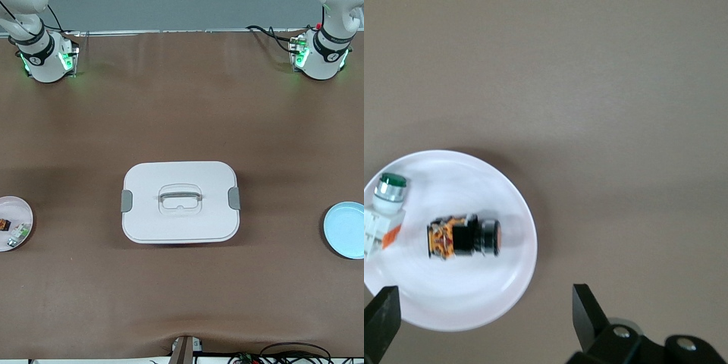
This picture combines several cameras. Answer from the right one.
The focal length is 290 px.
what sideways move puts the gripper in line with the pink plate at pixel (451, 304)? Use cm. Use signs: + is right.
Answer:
-4.5
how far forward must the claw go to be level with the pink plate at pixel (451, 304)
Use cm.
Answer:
13.8
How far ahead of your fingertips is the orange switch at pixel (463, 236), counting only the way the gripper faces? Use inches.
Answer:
4.2
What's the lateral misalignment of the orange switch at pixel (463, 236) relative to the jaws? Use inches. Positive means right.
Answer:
-1.0
